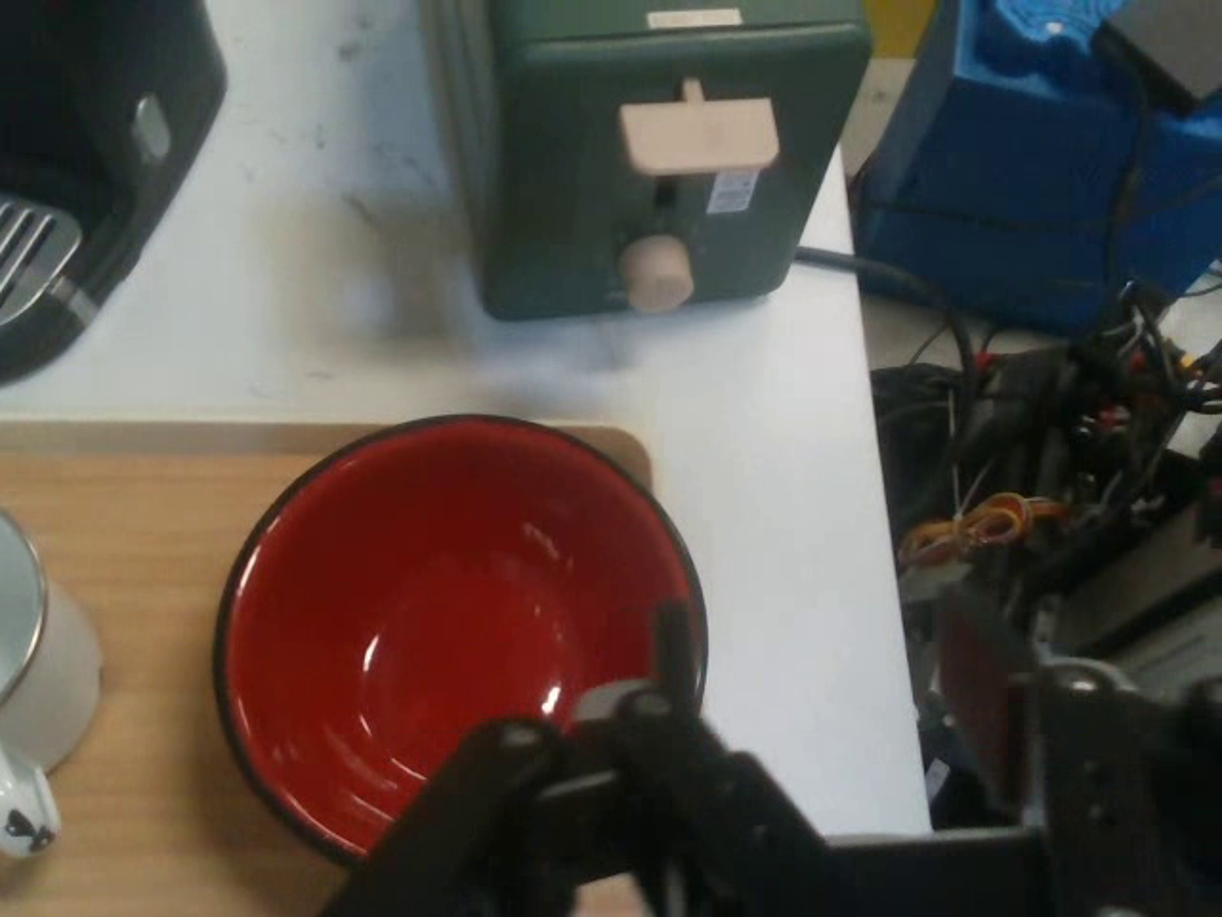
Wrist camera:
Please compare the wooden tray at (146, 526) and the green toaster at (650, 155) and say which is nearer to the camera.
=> The green toaster
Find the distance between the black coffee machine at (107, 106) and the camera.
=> 44.1 centimeters
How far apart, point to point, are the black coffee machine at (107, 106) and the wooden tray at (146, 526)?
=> 16.0 centimeters
